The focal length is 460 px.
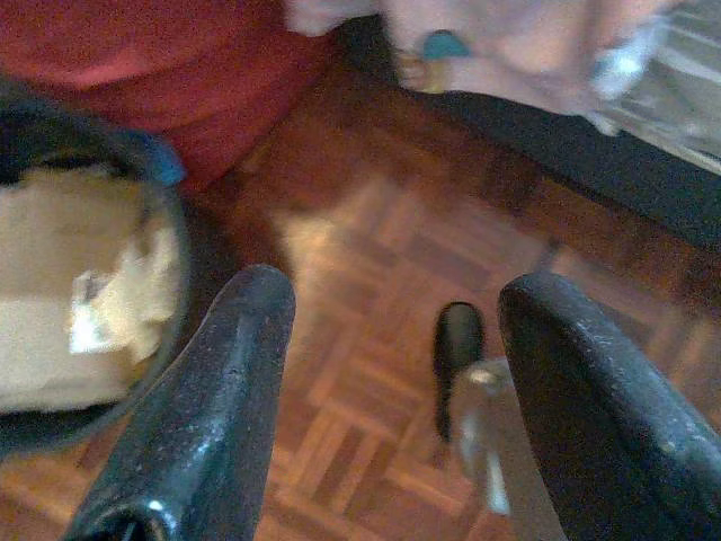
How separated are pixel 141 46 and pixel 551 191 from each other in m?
0.528

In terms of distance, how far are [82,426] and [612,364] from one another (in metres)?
0.462

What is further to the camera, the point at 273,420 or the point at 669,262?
the point at 669,262

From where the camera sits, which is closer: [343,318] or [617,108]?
[617,108]

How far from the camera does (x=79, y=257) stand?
0.464m

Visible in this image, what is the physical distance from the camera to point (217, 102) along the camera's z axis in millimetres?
483

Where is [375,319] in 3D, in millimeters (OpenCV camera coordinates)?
(20, 68, 640)

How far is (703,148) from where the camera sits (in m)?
0.404

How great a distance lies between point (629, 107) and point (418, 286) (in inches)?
13.17

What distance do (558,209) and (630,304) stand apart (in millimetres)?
170

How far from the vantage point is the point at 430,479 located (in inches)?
24.97

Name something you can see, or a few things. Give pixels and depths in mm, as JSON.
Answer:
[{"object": "parquet floor", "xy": [372, 371], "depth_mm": 638}, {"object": "dark bin", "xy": [83, 303], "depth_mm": 478}]

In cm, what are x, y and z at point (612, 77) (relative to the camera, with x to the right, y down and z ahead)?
(17.7, -13.7, 31.6)

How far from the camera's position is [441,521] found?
2.080 ft

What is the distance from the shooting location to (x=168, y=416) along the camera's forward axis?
5.8cm

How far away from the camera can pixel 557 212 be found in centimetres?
63.8

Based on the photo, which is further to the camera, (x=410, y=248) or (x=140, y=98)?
(x=410, y=248)

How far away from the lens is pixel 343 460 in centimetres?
63.6
